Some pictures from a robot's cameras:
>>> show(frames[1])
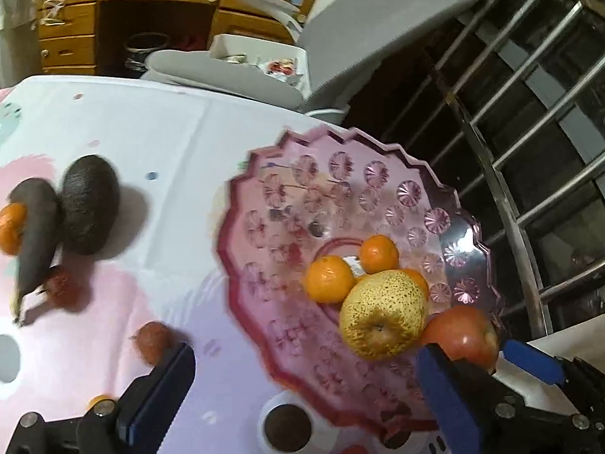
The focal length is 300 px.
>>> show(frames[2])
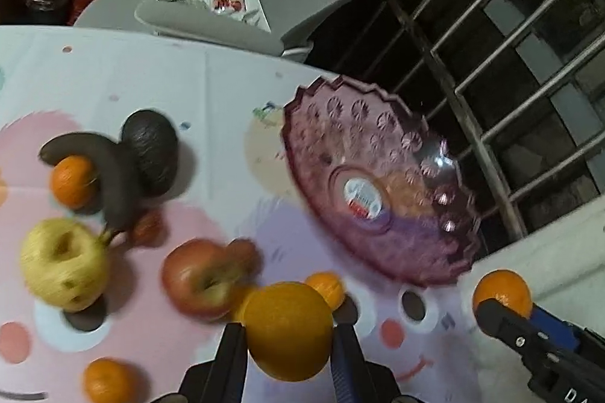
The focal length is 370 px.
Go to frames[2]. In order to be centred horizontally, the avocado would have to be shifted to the right.
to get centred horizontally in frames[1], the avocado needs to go right.
